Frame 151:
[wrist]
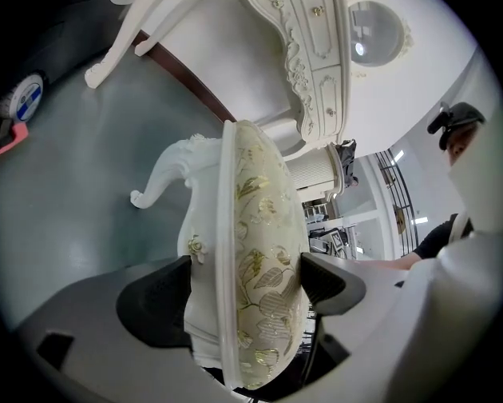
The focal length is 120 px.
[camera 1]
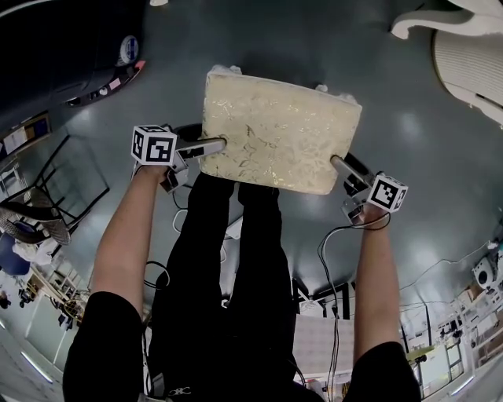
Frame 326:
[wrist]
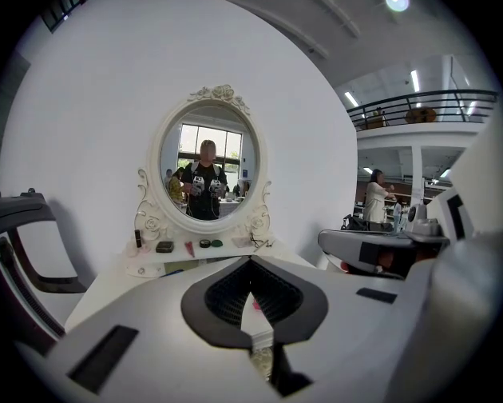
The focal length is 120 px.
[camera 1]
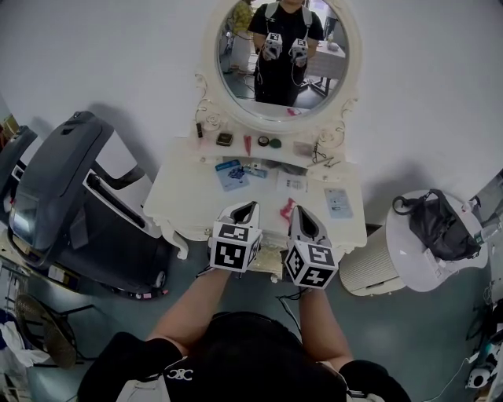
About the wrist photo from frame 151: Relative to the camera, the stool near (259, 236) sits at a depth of 7.2 cm.
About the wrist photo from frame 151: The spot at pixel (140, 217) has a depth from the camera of 29.5 cm.
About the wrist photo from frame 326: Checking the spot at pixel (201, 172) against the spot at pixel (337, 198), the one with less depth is the spot at pixel (201, 172).
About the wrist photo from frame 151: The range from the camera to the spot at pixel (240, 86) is 61.1 cm.
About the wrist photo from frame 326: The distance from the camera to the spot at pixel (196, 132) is 46.0 cm.
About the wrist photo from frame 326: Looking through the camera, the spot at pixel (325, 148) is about 84.4 cm away.
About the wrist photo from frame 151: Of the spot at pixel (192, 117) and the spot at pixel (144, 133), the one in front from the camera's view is the spot at pixel (144, 133).
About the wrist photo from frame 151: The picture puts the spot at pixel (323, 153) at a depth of 82.5 cm.
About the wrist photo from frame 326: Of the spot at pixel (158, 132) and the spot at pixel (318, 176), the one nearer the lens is the spot at pixel (158, 132).
